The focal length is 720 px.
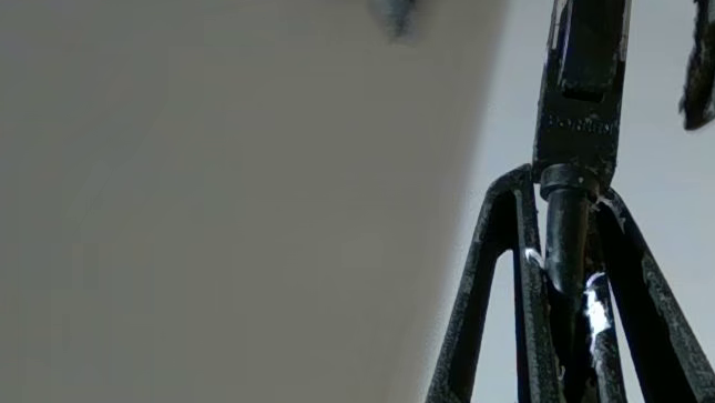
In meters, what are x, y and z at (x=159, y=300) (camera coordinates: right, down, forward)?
(-0.128, 0.066, 0.499)

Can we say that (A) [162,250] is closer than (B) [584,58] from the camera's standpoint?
No

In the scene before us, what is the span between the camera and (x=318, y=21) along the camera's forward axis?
56.7 centimetres

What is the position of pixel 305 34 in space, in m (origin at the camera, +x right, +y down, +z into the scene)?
(-0.037, -0.125, 0.563)

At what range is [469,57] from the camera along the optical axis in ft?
1.803

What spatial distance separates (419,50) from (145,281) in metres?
0.256

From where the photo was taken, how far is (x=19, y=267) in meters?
0.512

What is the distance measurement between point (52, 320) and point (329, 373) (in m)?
0.181

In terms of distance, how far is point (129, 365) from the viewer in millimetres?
485

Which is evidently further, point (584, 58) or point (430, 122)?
point (430, 122)

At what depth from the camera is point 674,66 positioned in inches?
21.00

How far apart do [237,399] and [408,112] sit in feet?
0.760

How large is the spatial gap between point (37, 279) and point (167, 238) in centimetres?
8.5

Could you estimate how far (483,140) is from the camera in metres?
0.524

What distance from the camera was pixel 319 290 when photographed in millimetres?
493

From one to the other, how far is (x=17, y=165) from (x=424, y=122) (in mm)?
281

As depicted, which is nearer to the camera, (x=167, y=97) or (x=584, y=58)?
(x=584, y=58)

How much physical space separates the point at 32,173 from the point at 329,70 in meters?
0.215

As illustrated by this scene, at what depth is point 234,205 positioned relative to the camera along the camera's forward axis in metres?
0.519

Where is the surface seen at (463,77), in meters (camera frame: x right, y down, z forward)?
(0.081, -0.094, 0.544)

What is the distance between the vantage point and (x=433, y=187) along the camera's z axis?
1.683 feet
